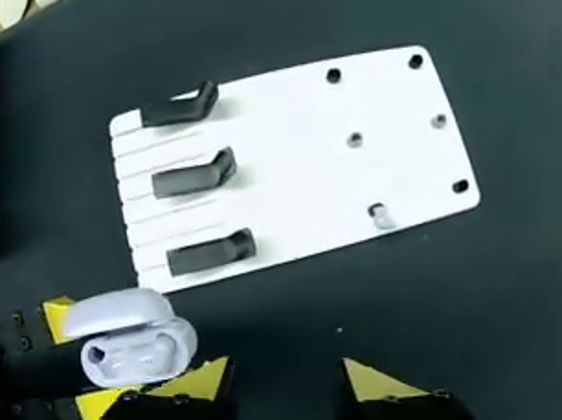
The white board has a width of 160 millimetres.
The distance between the lens and the white board is 315 millimetres.
